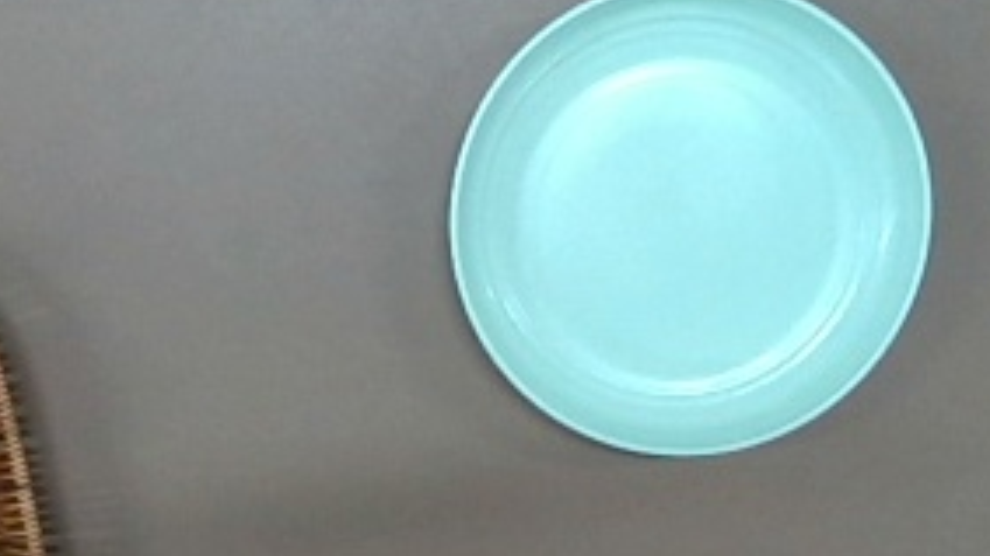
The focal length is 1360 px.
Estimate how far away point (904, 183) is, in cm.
55.5
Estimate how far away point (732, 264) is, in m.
0.575
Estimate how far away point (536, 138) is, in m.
0.571
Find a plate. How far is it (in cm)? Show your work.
Pixel: (687, 183)
Endpoints: (453, 215), (928, 215)
Size in the image = 928 − 453 = 475 px
True size ≈ 19.5 cm
Depth = focal length × true size ÷ size in the image = 1360 × 19.5 ÷ 475 = 55.8 cm
